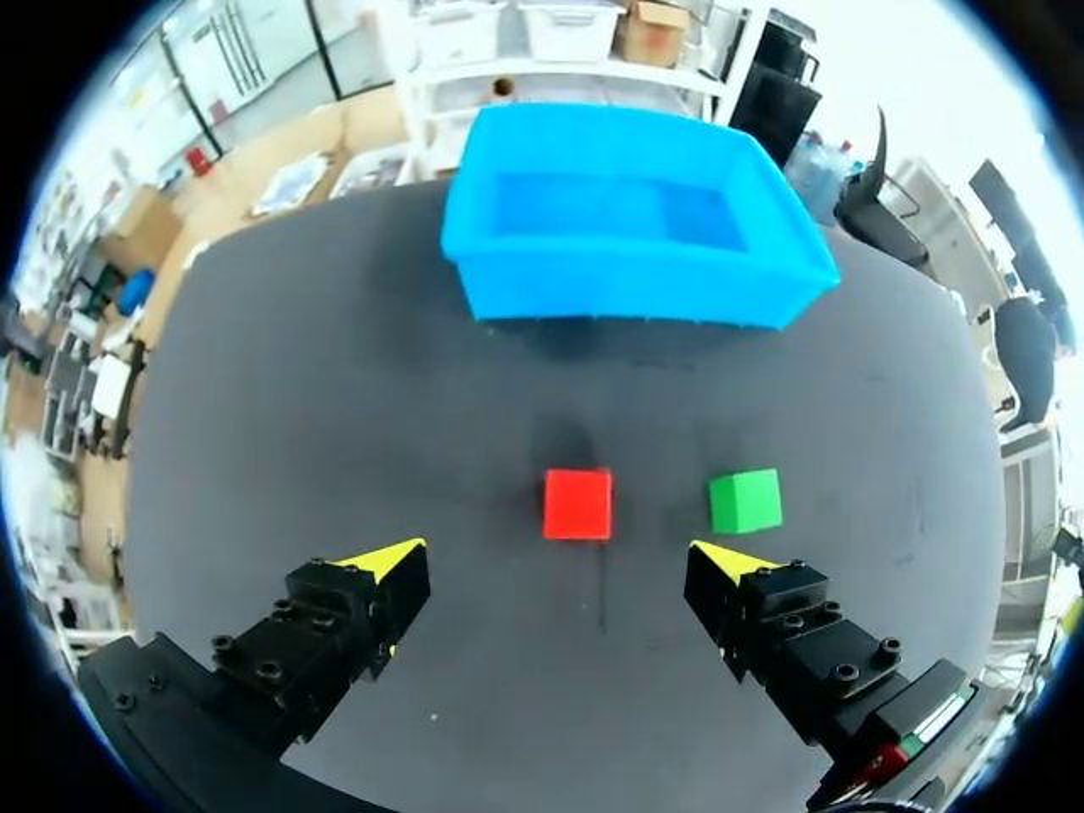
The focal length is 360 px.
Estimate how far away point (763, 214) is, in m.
0.213
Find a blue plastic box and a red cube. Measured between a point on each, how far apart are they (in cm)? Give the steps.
Blue plastic box: pixel (627, 280), depth ≈ 17.8 cm
Red cube: pixel (576, 502), depth ≈ 15.7 cm
Offset across the image ≈ 11.4 cm
Depth offset = 17.8 − 15.7 = 2.1 cm
Total distance = √(offset across the image² + depth offset²) = √(11.4² + 2.1²) = 11.6 cm
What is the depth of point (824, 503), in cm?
18.8
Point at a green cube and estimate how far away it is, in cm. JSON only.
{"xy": [744, 502], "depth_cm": 15.9}
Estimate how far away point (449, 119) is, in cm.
90.8
